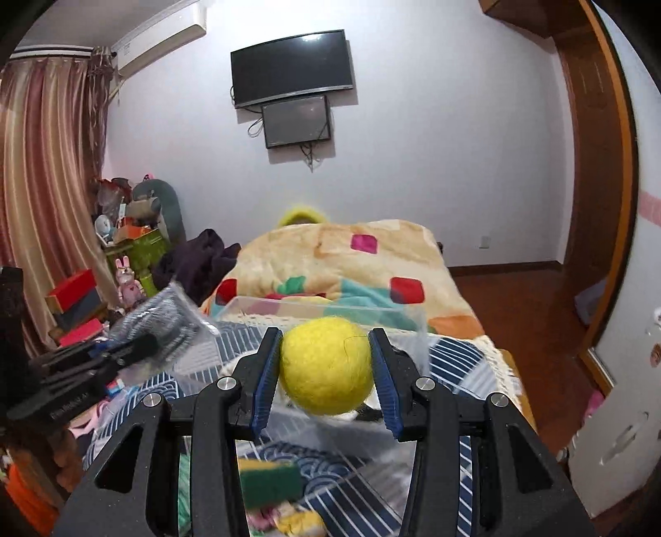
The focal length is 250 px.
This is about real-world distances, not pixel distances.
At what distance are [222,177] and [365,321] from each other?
5.151 feet

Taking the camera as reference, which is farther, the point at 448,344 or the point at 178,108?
the point at 178,108

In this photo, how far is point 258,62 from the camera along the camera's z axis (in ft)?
3.608

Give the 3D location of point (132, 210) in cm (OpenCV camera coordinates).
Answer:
(-138.6, -46.9, 143.9)

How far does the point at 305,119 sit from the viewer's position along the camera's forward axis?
125.5 cm

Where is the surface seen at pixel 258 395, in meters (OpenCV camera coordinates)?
(-0.020, 0.038, 0.072)

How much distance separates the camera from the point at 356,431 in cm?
16.0

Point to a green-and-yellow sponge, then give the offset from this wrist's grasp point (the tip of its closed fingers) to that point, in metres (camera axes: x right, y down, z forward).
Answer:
(271,479), offset (-0.039, 0.114, 0.010)

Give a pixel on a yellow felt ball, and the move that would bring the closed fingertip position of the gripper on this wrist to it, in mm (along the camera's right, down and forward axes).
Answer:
(326, 366), offset (0, 0, -32)

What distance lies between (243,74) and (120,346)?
1.650 m

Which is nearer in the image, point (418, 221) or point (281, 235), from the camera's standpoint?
point (281, 235)

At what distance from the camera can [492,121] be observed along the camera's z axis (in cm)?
115.6

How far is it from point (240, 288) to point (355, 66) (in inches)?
55.33

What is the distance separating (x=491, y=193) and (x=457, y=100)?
2.165ft

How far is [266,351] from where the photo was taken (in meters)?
0.095

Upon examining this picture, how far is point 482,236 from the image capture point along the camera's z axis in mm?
1519

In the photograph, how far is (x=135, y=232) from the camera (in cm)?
129.9

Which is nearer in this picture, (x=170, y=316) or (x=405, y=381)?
(x=405, y=381)

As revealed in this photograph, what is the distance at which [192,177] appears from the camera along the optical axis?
1.517 meters
